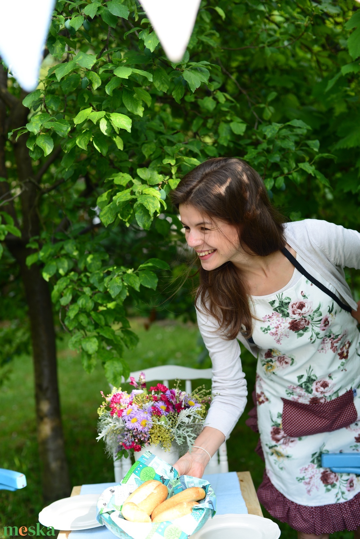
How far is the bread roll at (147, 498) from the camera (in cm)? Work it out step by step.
Edge pixels: (157, 480), (131, 521)
Actual span: about 11.7 cm
Apparent span = sqrt((157 - 131)^2 + (521 - 480)^2) = 49 px
Focal length: about 480 px
Distance = focal length * actual span / apparent span = 480 * 11.7 / 49 = 114.6 cm
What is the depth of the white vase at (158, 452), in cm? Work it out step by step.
Edge pixels: (134, 459), (179, 452)
Actual span: about 13.5 cm
Apparent span = sqrt((179 - 134)^2 + (459 - 452)^2) = 46 px
Distance = focal length * actual span / apparent span = 480 * 13.5 / 46 = 140.9 cm
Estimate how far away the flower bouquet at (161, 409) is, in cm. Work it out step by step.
Edge pixels: (97, 412), (206, 412)
Actual span: about 32.6 cm
Apparent span = 206 - 97 = 109 px
Distance = focal length * actual span / apparent span = 480 * 32.6 / 109 = 143.6 cm
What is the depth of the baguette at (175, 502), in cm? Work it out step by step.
Edge pixels: (151, 519), (205, 492)
Actual span: about 14.4 cm
Apparent span = sqrt((205 - 151)^2 + (519 - 492)^2) = 60 px
Distance = focal length * actual span / apparent span = 480 * 14.4 / 60 = 115.2 cm
